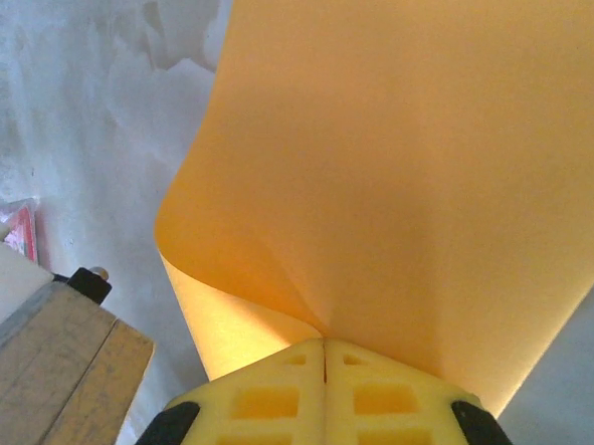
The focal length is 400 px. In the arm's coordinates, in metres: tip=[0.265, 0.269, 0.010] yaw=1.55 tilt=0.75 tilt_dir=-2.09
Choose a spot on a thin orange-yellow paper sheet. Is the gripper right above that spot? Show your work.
Thin orange-yellow paper sheet: pixel (409, 181)
Where the gripper would land: (328, 358)
Offset right in the image ≈ 0.021 m
Offset up in the image ≈ 0.042 m
Image right, in the arm's axes = (cos(yaw), sin(yaw)) = (cos(1.55), sin(1.55)) = (0.021, 1.000)
Image up, in the arm's axes = (-sin(yaw), cos(yaw)) = (-1.000, 0.021)
Move = offset right × image right + offset up × image up = 0.021 × (0.021, 1.000) + 0.042 × (-1.000, 0.021) = (-0.042, 0.022) m
Goal = tip + move = (0.265, 0.269) + (-0.042, 0.022) = (0.223, 0.291) m
Length of the move = √((-0.042)² + 0.022²) = 0.047 m
Lined up (within 0.02 m)? 0.047 ≥ 0.02, so no
